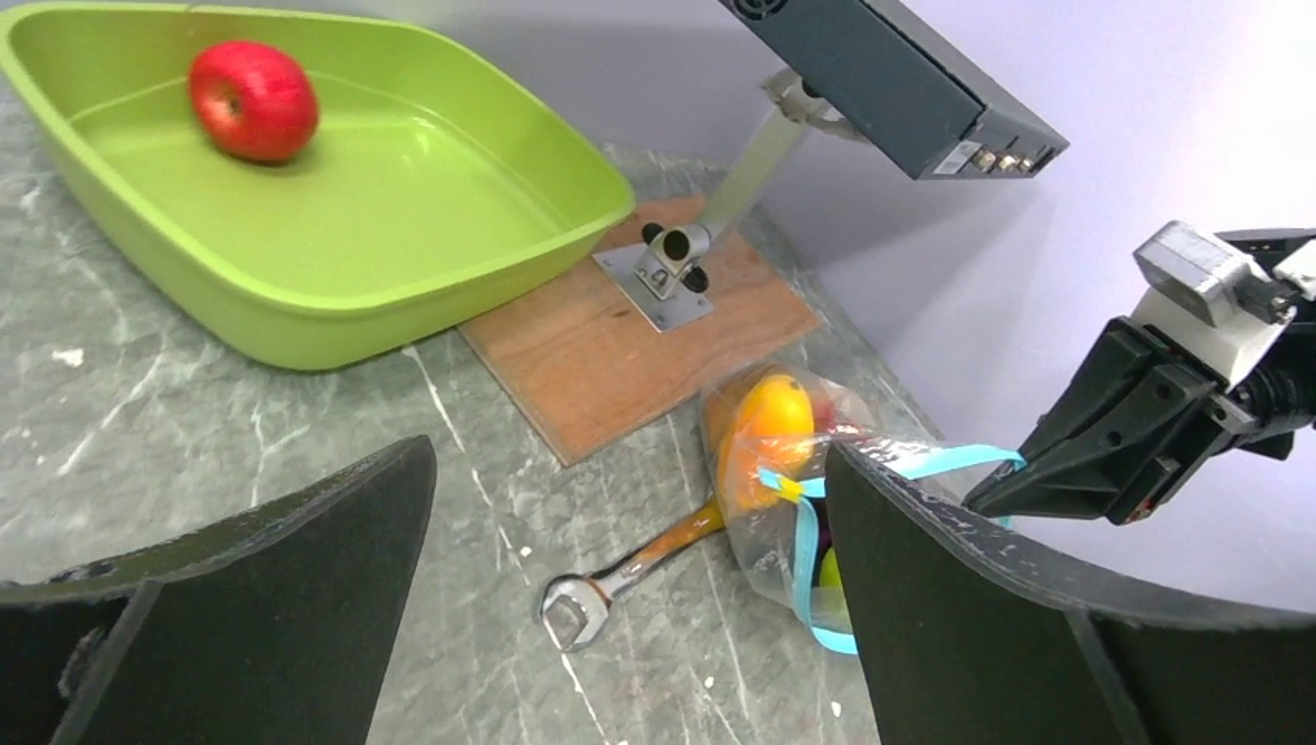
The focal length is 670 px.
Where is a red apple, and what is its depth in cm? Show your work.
Position in the image: (249, 84)
Endpoints: (204, 126), (306, 74)
Apparent size = sqrt((306 - 204)^2 + (126 - 74)^2) = 114 px
Actual size ≈ 7.6 cm
Distance from the camera = focal length * actual size / apparent size = 670 * 7.6 / 114 = 44.7 cm
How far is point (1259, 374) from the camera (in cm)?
34.8
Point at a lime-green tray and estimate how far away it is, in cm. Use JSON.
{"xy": [331, 255], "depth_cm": 46.6}
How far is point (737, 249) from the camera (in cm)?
79.9
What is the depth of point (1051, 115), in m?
0.707
